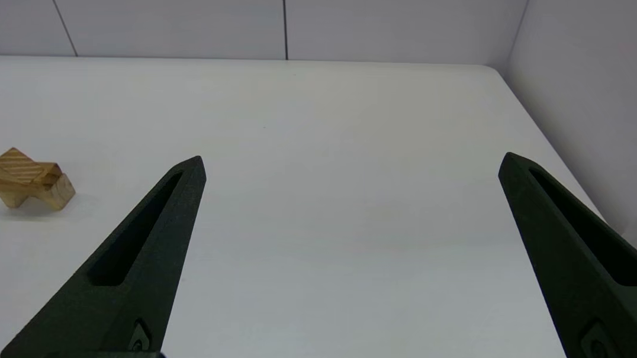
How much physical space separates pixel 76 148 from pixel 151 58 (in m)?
0.270

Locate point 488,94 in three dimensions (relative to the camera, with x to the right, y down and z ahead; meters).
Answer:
(0.260, -0.129, 0.587)

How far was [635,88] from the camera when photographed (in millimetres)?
395

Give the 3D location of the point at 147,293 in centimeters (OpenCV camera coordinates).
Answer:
(-3.6, 2.4, 8.1)

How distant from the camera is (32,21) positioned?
2.126 feet

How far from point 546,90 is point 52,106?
28.73 inches

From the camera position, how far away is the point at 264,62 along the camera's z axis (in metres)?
0.678

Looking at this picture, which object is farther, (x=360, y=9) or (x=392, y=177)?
(x=360, y=9)

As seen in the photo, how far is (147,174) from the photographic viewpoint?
448mm

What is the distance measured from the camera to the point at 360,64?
2.193 feet

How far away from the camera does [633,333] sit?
6.8cm

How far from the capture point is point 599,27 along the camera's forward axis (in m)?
0.449

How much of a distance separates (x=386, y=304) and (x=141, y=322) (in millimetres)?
263

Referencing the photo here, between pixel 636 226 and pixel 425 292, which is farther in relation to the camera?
pixel 636 226

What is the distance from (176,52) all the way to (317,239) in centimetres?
48.4

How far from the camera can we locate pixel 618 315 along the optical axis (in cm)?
7.2

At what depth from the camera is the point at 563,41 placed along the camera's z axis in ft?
1.680

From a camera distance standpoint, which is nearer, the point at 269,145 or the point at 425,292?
the point at 425,292

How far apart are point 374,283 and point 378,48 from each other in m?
0.451

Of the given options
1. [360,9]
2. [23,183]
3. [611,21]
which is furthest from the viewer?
[360,9]

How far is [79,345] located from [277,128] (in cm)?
46.6

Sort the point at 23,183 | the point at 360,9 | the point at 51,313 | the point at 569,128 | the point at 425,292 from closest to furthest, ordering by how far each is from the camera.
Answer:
the point at 51,313 < the point at 425,292 < the point at 23,183 < the point at 569,128 < the point at 360,9

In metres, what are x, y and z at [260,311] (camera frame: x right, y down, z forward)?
(-0.047, 0.108, 0.309)
